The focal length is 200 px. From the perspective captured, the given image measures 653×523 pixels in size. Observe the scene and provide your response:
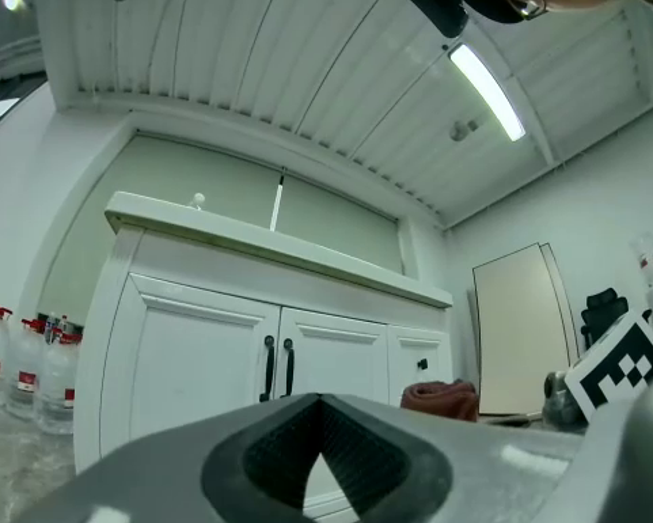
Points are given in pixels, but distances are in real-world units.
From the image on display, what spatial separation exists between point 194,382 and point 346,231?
2245mm

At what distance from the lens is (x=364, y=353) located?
460mm

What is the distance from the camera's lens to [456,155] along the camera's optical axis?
2.257 m

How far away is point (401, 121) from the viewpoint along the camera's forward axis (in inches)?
79.26

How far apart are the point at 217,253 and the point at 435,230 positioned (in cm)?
341.9

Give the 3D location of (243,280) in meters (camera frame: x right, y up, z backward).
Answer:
(-0.163, -0.035, -0.382)

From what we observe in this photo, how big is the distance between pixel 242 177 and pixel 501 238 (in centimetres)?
324.2

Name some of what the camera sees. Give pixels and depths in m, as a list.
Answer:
- cloth (439, 395): 0.127 m

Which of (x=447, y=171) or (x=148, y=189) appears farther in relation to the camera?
(x=447, y=171)

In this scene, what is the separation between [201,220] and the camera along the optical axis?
13.90 inches

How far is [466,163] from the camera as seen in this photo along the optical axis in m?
2.322

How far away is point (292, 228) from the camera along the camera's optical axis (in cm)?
201.8

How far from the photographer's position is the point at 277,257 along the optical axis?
0.425 metres

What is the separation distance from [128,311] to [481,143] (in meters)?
3.204

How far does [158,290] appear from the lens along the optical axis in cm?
28.9

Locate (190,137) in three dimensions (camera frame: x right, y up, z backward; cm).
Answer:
(-145.1, 141.4, -186.4)

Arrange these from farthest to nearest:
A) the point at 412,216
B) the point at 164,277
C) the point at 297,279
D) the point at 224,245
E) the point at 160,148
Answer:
the point at 412,216
the point at 160,148
the point at 297,279
the point at 224,245
the point at 164,277

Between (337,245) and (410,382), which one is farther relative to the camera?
(337,245)
